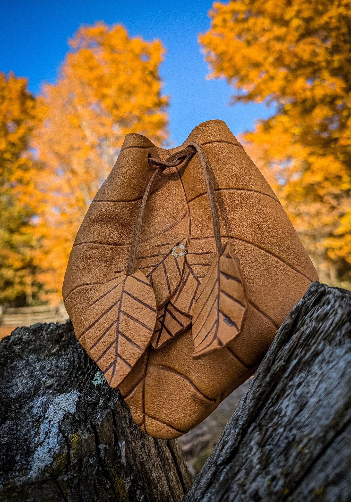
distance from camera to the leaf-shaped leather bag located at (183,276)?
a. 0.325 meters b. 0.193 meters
b.
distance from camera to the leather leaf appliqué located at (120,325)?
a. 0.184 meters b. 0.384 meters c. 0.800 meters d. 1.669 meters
a.
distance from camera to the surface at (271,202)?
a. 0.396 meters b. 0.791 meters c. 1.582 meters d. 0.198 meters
d.
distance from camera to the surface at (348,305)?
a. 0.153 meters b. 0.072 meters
a.
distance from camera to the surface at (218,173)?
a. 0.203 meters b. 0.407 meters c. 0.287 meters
a.
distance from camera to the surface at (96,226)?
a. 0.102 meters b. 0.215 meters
b.
